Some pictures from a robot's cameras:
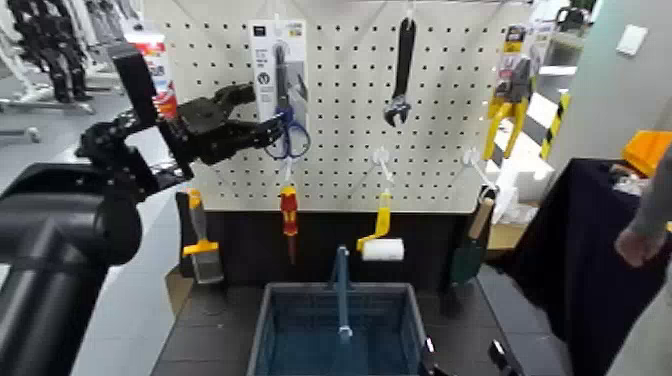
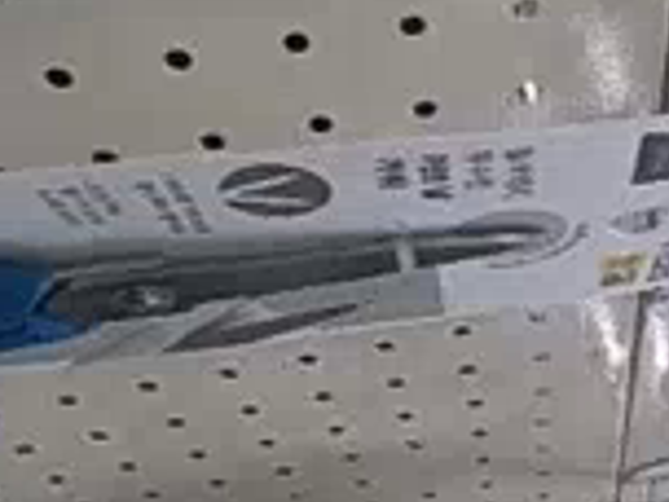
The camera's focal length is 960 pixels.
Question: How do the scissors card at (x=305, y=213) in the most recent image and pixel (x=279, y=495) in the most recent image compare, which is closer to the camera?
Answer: The scissors card at (x=305, y=213) in the most recent image

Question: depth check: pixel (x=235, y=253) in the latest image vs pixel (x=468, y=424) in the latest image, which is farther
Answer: Pixel (x=468, y=424) in the latest image

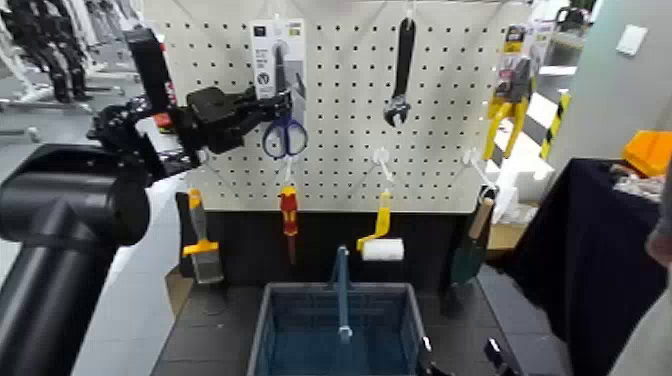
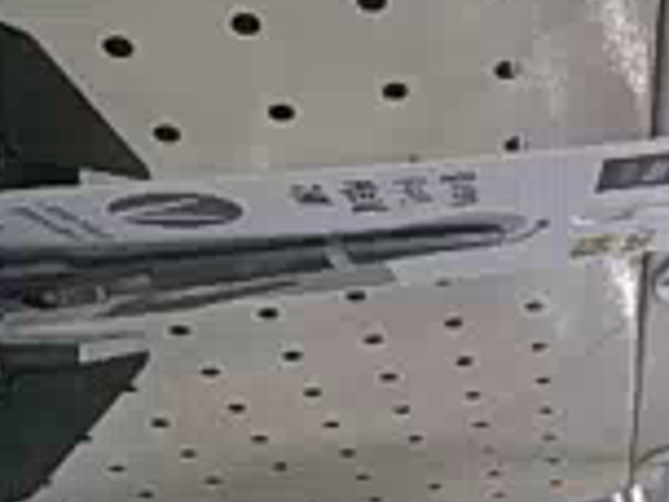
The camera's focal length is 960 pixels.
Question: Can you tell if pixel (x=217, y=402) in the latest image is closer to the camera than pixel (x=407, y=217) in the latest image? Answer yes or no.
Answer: No

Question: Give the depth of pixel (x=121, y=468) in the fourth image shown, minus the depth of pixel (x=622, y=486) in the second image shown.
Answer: -3.2 inches

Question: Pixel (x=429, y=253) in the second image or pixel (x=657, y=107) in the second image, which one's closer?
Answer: Pixel (x=429, y=253) in the second image

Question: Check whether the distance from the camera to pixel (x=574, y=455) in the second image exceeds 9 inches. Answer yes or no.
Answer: Yes

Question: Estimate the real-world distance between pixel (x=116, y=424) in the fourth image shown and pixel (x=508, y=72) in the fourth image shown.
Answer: 8.3 inches

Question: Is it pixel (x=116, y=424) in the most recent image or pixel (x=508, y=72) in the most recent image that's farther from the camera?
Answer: Pixel (x=116, y=424) in the most recent image

